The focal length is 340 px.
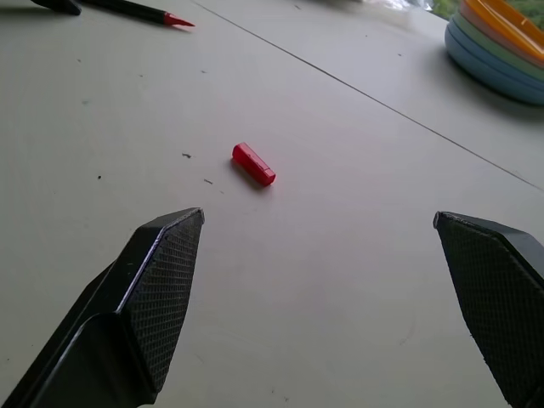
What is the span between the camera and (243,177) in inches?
8.34

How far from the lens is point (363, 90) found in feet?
1.064

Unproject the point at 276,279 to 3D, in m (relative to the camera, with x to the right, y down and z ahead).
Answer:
(0.005, 0.038, 0.167)

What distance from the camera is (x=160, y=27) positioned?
0.307 metres

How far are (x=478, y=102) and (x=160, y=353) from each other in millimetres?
432

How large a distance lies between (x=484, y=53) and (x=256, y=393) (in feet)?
1.490

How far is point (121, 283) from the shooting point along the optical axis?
62 mm

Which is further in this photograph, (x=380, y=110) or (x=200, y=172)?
(x=380, y=110)

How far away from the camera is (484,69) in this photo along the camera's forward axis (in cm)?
40.4

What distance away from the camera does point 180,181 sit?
19.5 cm

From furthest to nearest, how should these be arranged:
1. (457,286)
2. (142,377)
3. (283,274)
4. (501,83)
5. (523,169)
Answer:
(501,83)
(523,169)
(283,274)
(457,286)
(142,377)

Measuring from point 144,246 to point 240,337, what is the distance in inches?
3.27

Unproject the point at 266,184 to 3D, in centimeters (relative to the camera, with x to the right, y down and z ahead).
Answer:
(-0.1, -1.2, 21.0)

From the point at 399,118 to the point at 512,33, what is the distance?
0.193 meters

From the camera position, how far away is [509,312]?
0.222 feet

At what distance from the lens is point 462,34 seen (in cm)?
41.8

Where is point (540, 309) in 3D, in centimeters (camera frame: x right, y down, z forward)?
(5.0, 1.9, 6.0)

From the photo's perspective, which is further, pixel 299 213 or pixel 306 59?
pixel 306 59

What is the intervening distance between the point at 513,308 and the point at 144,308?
0.073 meters

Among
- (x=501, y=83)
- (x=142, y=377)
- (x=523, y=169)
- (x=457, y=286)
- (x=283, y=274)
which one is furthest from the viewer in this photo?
(x=501, y=83)

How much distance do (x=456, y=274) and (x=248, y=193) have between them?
0.433 ft

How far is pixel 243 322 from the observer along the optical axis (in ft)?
0.469
